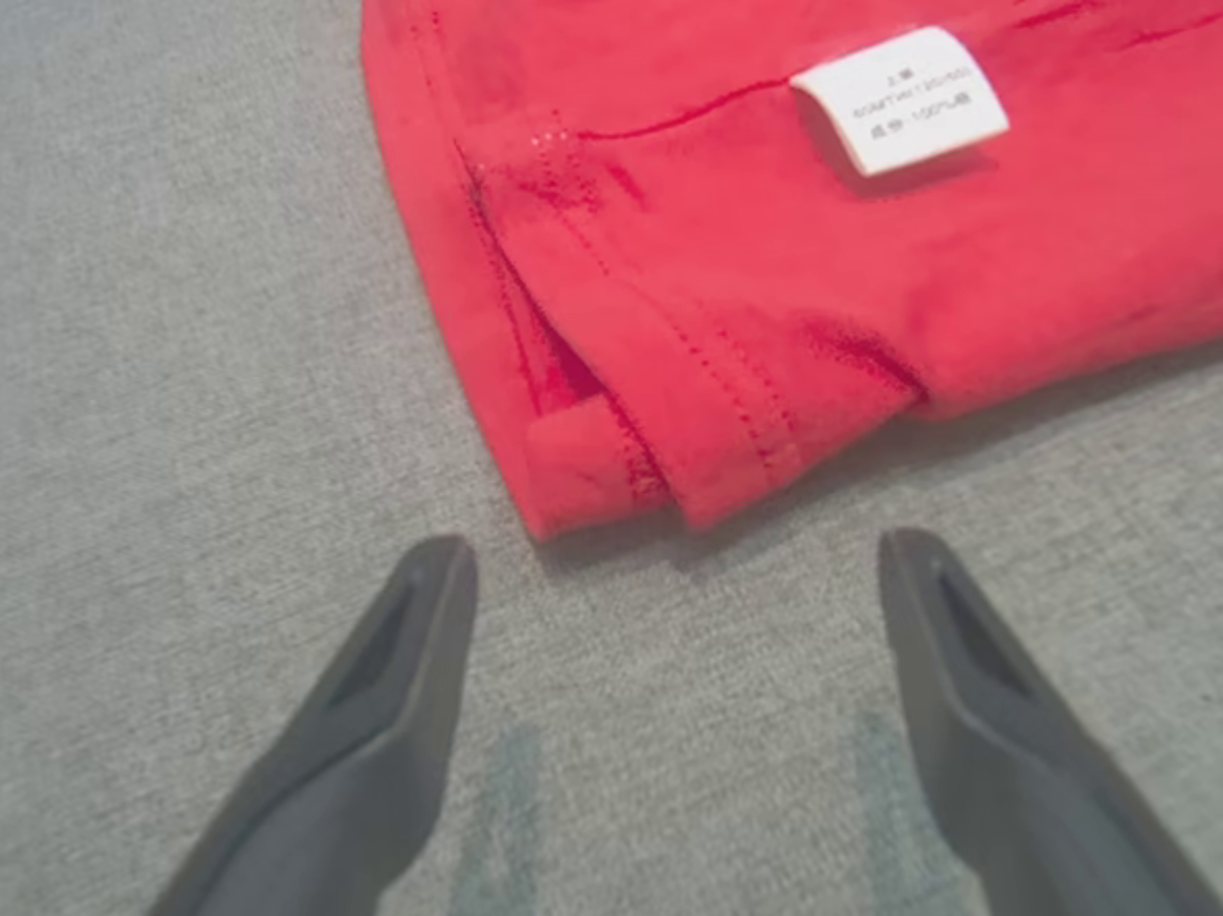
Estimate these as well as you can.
camera to the small white tag @ 904,94 distance pls
about 17.0 cm
Width of the small white tag @ 904,94 please.
about 2.6 cm
